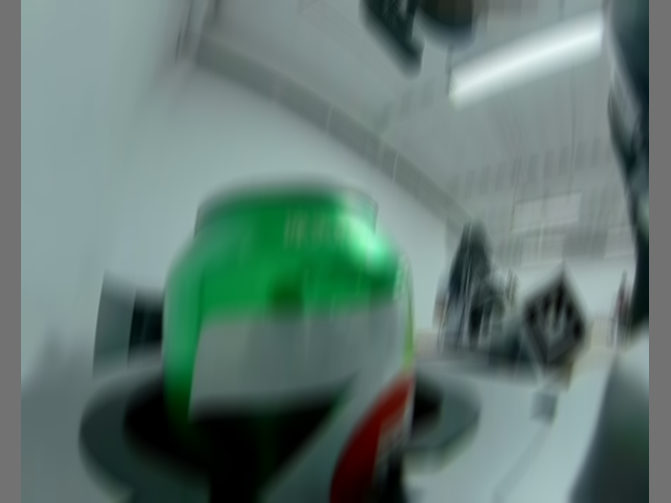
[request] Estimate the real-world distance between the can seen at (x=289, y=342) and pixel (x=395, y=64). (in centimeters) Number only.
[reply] 206.5
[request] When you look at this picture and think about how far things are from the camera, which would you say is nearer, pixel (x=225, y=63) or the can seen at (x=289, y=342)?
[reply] can seen at (x=289, y=342)
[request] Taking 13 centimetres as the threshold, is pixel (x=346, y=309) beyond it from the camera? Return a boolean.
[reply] False
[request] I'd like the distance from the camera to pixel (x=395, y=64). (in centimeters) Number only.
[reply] 137.8
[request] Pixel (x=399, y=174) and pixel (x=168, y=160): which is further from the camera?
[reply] pixel (x=399, y=174)
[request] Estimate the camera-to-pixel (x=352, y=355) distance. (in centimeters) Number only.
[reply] 7.3
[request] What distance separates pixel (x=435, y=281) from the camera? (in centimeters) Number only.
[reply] 306.4
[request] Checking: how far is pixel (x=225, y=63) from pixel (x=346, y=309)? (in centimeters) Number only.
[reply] 205.9
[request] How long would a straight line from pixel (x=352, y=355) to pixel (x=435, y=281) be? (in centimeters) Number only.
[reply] 334.4
